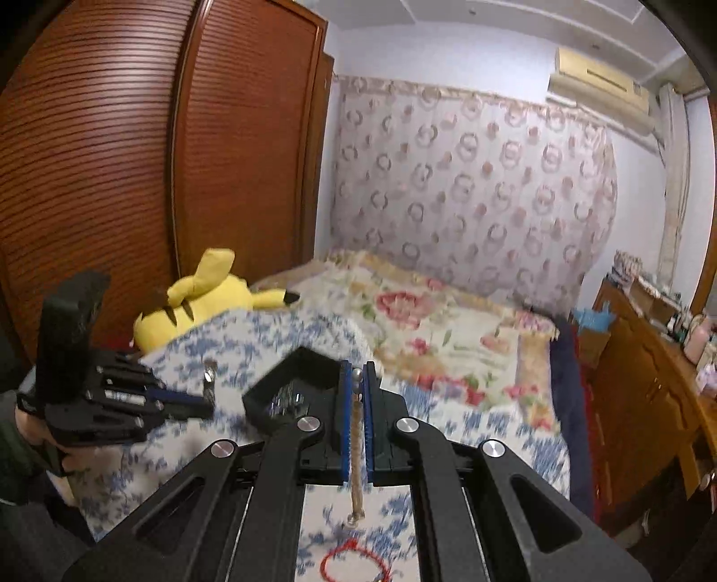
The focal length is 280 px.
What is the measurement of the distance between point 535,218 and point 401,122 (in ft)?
4.049

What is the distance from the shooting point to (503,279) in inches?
75.07

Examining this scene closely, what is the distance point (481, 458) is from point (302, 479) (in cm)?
5.0

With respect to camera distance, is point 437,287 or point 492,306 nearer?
point 492,306

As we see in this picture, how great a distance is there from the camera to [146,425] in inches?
5.45

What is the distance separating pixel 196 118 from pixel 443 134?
168.9 cm

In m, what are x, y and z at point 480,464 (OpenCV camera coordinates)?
(0.034, 0.044, 0.060)

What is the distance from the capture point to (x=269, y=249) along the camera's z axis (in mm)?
1300

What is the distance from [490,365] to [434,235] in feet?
4.488

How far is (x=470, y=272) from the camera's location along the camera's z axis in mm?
2020

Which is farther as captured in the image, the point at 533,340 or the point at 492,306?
the point at 492,306

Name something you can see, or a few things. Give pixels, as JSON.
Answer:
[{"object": "beige rope necklace", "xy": [356, 429]}, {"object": "wardrobe", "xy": [134, 156]}]

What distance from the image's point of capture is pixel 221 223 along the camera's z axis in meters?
0.979

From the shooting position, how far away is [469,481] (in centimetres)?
6.2

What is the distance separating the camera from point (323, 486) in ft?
0.843

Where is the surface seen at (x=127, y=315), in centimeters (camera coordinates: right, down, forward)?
(-81.3, 4.7, 72.5)

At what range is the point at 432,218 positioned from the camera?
1996 millimetres

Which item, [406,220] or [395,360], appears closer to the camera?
[395,360]
